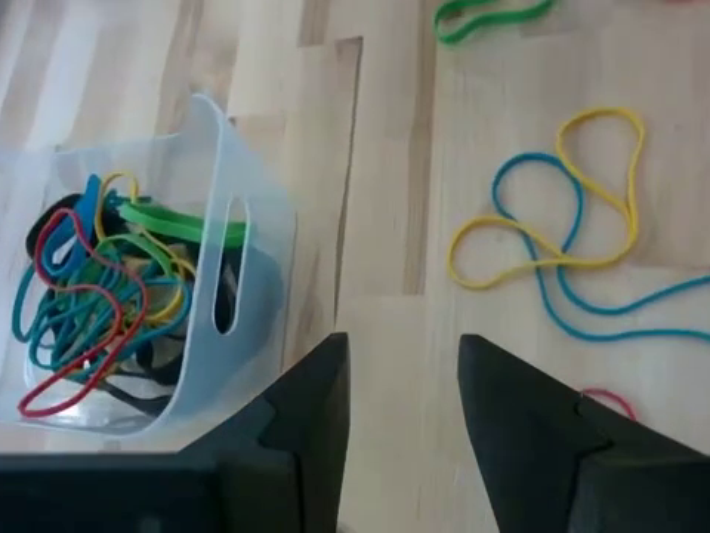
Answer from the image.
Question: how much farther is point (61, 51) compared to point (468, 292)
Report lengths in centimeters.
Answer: 16.1 centimeters.

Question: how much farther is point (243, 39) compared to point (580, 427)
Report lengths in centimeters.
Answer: 25.1 centimeters.

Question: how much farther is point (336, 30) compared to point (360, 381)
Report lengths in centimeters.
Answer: 6.4 centimeters.

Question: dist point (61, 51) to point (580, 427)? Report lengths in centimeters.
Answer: 45.4 centimeters.

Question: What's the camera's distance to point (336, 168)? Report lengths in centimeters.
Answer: 26.2 centimeters.

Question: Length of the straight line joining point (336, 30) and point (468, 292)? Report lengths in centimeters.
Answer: 18.1 centimeters.

